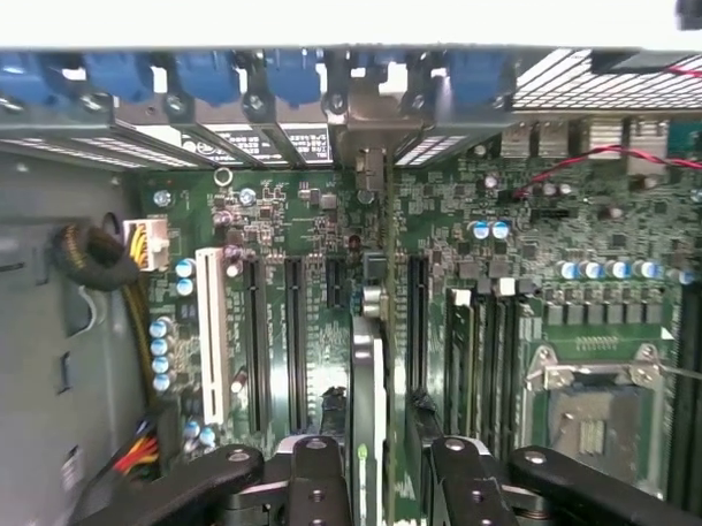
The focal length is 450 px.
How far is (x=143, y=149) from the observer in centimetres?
15.4

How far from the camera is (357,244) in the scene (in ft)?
0.740

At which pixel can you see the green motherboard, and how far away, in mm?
(275, 218), 224 mm

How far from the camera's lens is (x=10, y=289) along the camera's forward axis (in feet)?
0.478

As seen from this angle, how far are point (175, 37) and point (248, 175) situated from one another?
152mm

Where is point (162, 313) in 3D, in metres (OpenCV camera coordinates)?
(-0.095, 0.026, 0.227)

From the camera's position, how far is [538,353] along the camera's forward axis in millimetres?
234

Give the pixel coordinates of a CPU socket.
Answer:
(590,408)

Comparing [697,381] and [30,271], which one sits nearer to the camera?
[30,271]

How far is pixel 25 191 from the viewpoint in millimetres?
152

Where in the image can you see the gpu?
[368, 389]

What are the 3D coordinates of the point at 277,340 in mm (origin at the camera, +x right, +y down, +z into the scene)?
(-37, 39, 230)

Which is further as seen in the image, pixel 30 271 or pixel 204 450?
pixel 204 450

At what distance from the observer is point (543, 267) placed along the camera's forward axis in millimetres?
230

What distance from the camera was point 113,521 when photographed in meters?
0.074

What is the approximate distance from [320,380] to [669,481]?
19.9 centimetres

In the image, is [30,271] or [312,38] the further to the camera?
[30,271]

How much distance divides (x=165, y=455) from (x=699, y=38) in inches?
9.53

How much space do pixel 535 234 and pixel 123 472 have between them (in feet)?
0.719

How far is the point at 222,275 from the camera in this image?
0.724 ft
